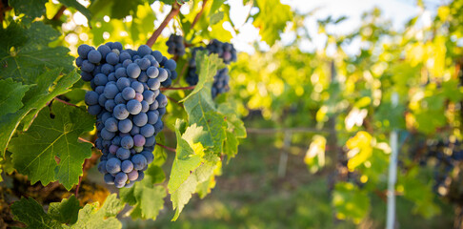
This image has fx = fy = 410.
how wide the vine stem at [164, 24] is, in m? ~0.007 metres.
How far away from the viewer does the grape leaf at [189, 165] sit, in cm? ~45.0 centimetres.
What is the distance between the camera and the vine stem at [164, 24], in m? ~0.551 metres.
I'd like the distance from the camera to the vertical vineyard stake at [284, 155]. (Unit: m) ~3.678 metres.
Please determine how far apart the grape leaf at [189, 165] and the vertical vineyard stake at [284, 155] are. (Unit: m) ~3.285 metres.
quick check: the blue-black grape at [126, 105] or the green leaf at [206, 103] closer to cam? The blue-black grape.
